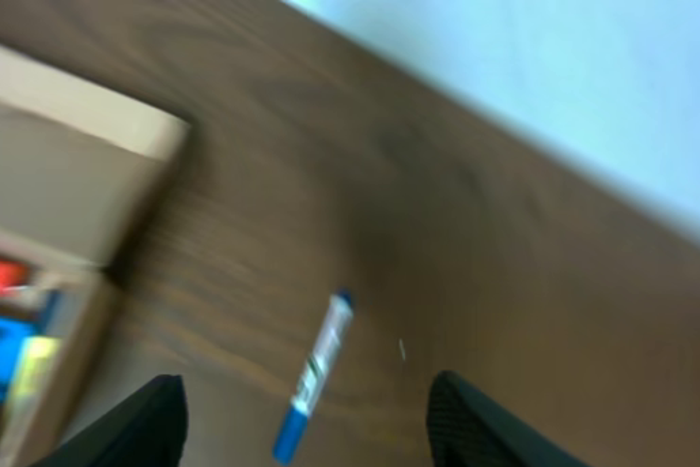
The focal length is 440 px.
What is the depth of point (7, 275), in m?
0.294
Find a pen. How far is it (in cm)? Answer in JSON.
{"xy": [314, 371], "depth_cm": 36.3}
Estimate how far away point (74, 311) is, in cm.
25.9
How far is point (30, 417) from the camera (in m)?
0.251
